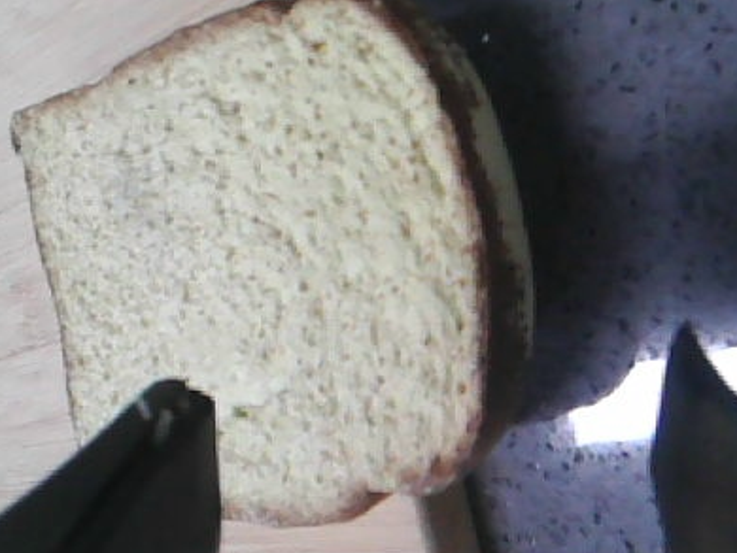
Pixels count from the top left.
Measured from the camera, the surface at (133, 321) is 239 mm away.
Measured from the camera, the surface at (692, 167) is 171 mm away.
Measured from the camera, the surface at (702, 170) is 170 mm away.
Measured from the camera, the surface at (65, 250) is 256 mm away.
